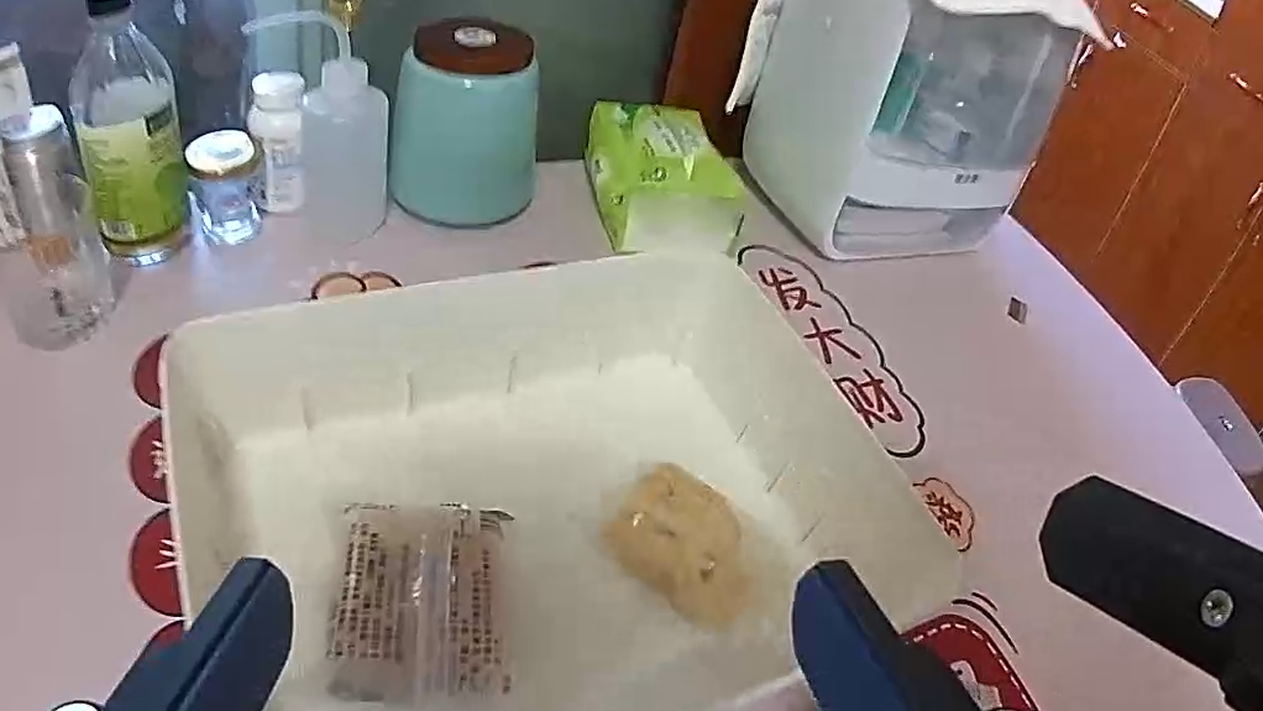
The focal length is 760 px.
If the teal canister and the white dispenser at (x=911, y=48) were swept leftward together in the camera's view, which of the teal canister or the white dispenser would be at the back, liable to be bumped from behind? the white dispenser
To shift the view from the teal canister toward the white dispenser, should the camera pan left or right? right
